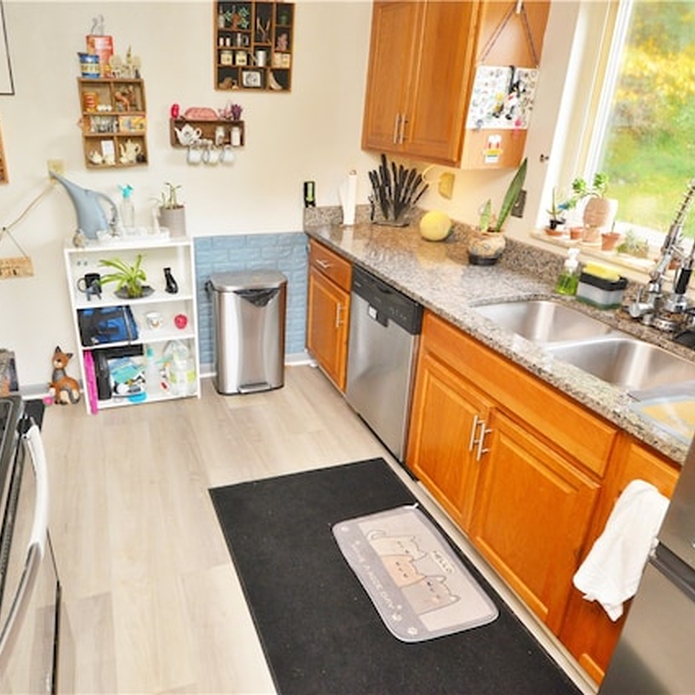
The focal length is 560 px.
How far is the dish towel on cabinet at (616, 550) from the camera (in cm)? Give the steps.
Edge pixels: (656, 487), (591, 602)
Real span ~ 30.9 cm
Apparent span = sqrt((656 - 591)**2 + (602 - 487)**2) = 132 px
Depth = focal length * real span / apparent span = 560 * 30.9 / 132 = 131.1 cm
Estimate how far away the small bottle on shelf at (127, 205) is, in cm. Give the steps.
Edge pixels: (124, 184), (129, 232)
Real span ~ 24.9 cm
Apparent span = sqrt((129 - 124)**2 + (232 - 184)**2) = 48 px
Depth = focal length * real span / apparent span = 560 * 24.9 / 48 = 290.5 cm
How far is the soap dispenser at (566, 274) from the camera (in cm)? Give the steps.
Edge pixels: (574, 248), (564, 295)
Real span ~ 18.2 cm
Apparent span = sqrt((574 - 564)**2 + (295 - 248)**2) = 48 px
Depth = focal length * real span / apparent span = 560 * 18.2 / 48 = 212.3 cm
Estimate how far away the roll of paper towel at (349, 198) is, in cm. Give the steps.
Edge pixels: (349, 171), (347, 226)
Real span ~ 32.1 cm
Apparent span = sqrt((349 - 347)**2 + (226 - 171)**2) = 55 px
Depth = focal length * real span / apparent span = 560 * 32.1 / 55 = 326.8 cm
